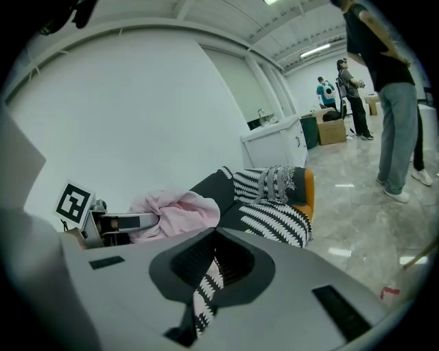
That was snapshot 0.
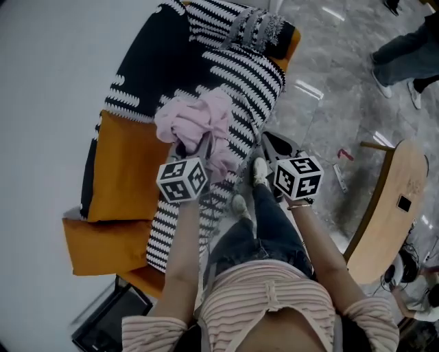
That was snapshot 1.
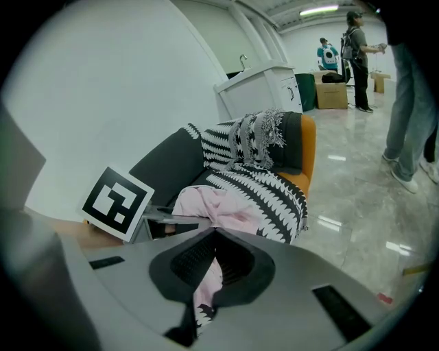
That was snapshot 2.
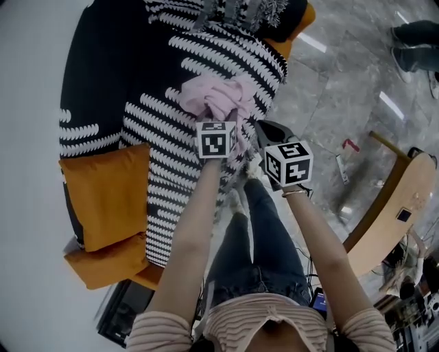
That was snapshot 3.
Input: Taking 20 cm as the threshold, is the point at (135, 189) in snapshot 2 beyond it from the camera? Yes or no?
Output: no
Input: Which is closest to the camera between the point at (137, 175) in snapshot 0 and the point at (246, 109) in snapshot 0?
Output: point at (137, 175) in snapshot 0
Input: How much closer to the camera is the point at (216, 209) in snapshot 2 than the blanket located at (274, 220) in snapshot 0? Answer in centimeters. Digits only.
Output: 29.2
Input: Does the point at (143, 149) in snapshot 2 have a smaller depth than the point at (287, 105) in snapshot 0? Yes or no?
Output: yes
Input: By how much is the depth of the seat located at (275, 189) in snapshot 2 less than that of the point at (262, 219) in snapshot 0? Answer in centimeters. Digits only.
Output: 23.2
